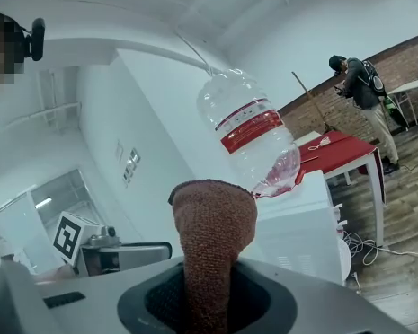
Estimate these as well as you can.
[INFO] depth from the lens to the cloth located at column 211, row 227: 8.0cm
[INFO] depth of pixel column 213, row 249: 7.4cm
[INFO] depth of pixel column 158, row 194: 91.6cm
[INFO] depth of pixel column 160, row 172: 80.5cm
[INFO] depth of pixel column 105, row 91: 94.0cm
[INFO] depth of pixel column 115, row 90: 83.9cm
